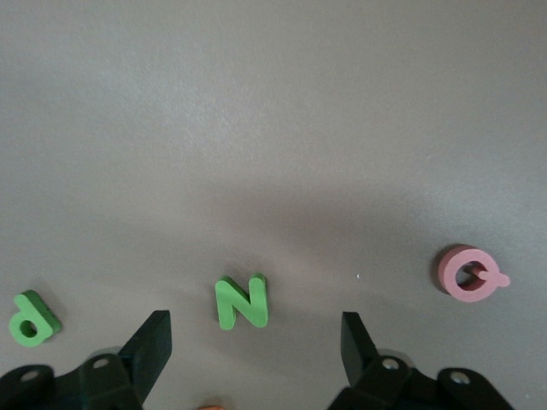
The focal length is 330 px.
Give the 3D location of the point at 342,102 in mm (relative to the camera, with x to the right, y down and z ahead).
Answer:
(38, -61, 191)

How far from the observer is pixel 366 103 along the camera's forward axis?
0.191 m

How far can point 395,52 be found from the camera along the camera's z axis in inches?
7.35

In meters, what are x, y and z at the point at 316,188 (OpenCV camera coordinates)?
(0.024, -0.012, 0.198)

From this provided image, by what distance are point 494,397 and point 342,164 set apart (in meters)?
0.132

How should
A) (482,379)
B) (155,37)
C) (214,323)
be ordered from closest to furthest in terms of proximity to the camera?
(482,379) < (155,37) < (214,323)

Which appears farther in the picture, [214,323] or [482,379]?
[214,323]

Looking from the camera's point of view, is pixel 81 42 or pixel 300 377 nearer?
pixel 81 42

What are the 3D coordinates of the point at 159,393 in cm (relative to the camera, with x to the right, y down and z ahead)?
(-7.7, 12.2, 21.7)

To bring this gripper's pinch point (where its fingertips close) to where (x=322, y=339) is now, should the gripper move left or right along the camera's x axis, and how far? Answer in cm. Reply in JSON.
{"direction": "right", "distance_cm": 4.0}

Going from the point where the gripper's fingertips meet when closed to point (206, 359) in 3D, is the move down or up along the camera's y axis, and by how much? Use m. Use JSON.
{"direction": "down", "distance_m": 0.035}

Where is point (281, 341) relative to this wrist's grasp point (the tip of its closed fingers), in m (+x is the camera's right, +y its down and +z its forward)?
(0.014, 0.022, 0.046)

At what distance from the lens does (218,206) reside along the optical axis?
0.656ft

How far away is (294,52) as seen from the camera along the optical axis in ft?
0.616

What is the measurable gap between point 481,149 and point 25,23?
274 mm

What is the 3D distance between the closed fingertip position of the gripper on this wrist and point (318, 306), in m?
0.056

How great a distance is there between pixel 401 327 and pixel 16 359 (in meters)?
0.250

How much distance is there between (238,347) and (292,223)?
0.288 feet

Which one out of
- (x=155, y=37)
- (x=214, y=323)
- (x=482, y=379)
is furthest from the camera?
(x=214, y=323)

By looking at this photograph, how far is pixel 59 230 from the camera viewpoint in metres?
0.204

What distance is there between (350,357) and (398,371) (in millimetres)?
31

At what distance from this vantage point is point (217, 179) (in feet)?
0.650

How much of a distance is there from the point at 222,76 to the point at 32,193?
136mm

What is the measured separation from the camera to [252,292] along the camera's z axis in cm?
19.9

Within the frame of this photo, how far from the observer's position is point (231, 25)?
18.6 cm

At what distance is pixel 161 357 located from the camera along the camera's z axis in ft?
0.471
